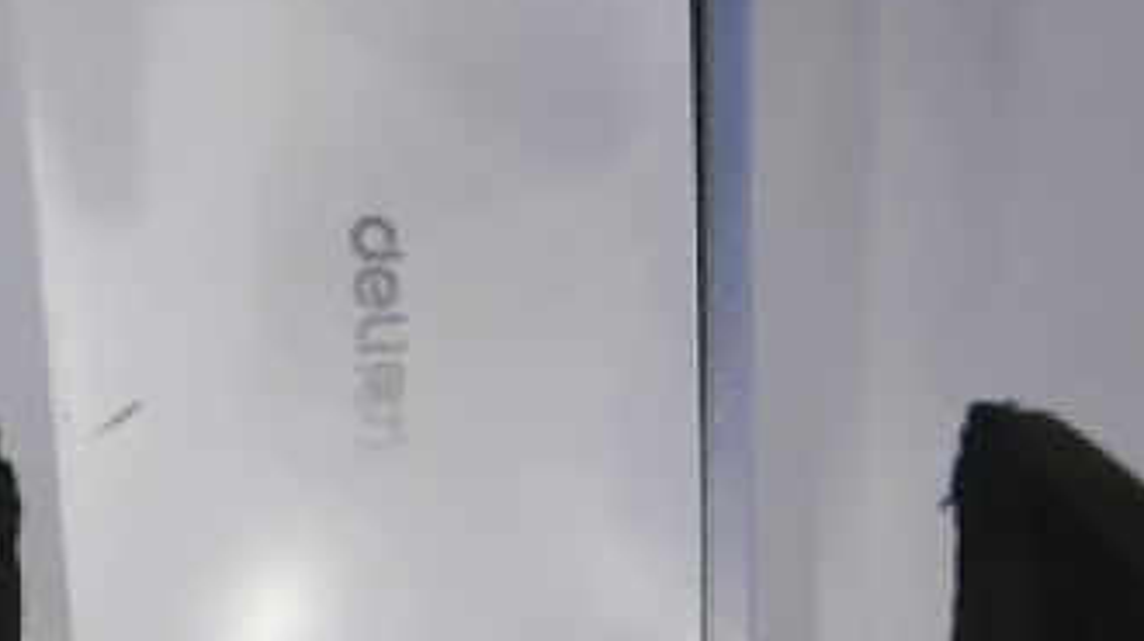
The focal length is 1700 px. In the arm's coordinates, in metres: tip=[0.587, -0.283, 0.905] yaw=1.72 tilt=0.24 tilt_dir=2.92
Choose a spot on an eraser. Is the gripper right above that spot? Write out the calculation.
Eraser: pixel (355, 265)
Spot straight below the gripper: (439, 358)
Error right in the picture ≈ -0.008 m
Error up in the picture ≈ 0.009 m
Picture right, in the arm's axes = (cos(yaw), sin(yaw)) = (cos(1.72), sin(1.72)) = (-0.149, 0.989)
Picture up, in the arm's axes = (-sin(yaw), cos(yaw)) = (-0.989, -0.149)
Move = error right × picture right + error up × picture up = -0.008 × (-0.149, 0.989) + 0.009 × (-0.989, -0.149) = (-0.008, -0.009) m
Target = tip + move = (0.587, -0.283) + (-0.008, -0.009) = (0.579, -0.292) m
Distance to move = √((-0.008)² + (-0.009)²) = 0.012 m
Lined up (within 0.02 m)? 0.012 < 0.02, so yes
